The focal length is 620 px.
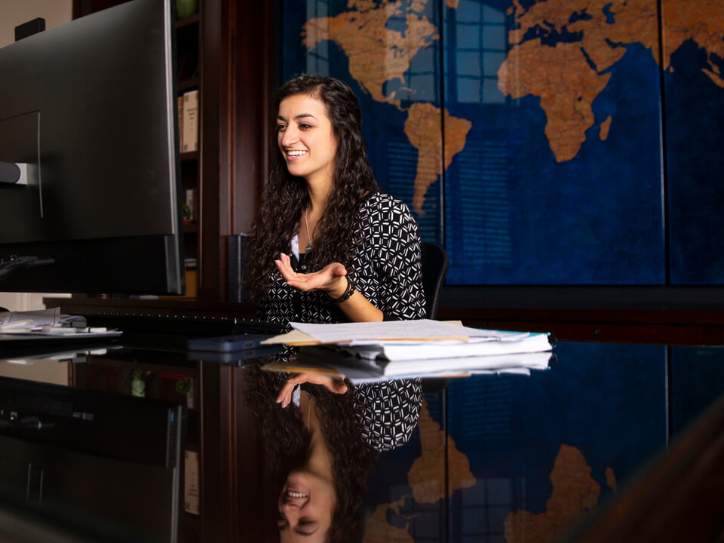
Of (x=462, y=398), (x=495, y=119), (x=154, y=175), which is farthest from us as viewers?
(x=495, y=119)

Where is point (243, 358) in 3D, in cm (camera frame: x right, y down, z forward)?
(-18, 13, 93)

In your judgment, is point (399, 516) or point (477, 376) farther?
point (477, 376)

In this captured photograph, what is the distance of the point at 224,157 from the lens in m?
3.04

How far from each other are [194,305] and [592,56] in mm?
2099

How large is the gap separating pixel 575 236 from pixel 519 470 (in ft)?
7.71

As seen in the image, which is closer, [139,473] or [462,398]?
[139,473]

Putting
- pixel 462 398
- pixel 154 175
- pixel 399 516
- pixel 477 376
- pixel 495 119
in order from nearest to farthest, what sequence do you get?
pixel 399 516
pixel 462 398
pixel 477 376
pixel 154 175
pixel 495 119

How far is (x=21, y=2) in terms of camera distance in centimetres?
384

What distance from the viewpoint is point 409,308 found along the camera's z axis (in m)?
1.73

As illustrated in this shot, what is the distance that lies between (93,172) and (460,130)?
2069 millimetres

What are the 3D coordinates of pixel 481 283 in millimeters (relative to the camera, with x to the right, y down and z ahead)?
(523, 55, 2773)

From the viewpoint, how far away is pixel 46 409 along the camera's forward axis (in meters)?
0.54

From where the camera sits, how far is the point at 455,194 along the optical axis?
280 centimetres

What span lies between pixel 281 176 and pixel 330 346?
3.95ft

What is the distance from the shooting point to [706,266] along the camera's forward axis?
240cm

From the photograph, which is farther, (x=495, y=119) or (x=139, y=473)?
(x=495, y=119)

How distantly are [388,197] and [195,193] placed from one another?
66.3 inches

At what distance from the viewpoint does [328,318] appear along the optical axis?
5.68 feet

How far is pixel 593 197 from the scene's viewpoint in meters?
2.57

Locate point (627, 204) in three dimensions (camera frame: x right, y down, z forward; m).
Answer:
(1.04, -0.26, 2.52)

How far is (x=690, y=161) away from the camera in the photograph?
2.42 metres

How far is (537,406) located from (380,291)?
119 centimetres
